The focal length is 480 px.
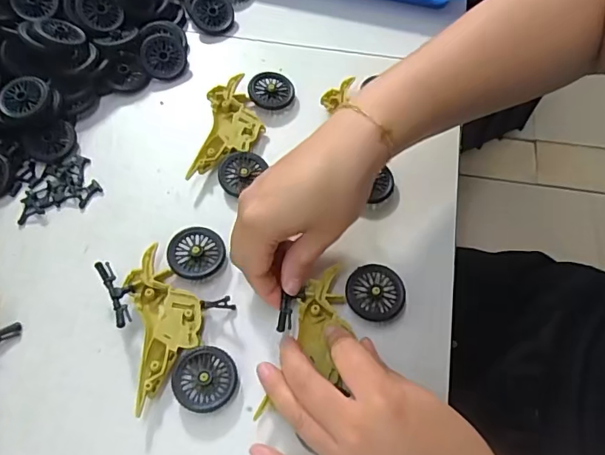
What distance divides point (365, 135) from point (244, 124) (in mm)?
142

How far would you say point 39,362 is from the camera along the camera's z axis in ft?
0.99

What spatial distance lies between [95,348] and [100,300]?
33 millimetres

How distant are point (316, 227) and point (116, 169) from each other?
0.601 feet

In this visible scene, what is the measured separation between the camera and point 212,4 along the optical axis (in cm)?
43.6

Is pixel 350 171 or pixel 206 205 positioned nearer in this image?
pixel 350 171

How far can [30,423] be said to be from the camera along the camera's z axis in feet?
0.94

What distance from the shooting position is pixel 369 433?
0.23 metres

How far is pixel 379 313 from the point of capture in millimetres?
308

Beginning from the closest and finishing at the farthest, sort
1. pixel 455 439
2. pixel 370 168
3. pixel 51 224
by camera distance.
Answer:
pixel 455 439, pixel 370 168, pixel 51 224

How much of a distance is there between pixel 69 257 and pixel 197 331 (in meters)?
0.11

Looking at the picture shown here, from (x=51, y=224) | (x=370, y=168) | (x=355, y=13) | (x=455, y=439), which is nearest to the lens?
(x=455, y=439)

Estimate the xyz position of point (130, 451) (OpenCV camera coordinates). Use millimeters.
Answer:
(-99, 130, 278)

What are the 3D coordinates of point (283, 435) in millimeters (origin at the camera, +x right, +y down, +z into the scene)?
(-11, 120, 279)

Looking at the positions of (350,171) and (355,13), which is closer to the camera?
(350,171)

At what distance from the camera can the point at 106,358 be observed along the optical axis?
30.5 cm

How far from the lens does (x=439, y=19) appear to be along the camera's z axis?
0.45 metres

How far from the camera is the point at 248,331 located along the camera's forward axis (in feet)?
1.03

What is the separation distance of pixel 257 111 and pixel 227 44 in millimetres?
90

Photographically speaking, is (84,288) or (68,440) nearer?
(68,440)

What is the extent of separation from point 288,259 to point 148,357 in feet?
0.34

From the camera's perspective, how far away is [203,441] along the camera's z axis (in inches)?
11.13

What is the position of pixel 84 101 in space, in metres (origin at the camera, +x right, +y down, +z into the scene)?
(-0.176, -0.102, 0.388)
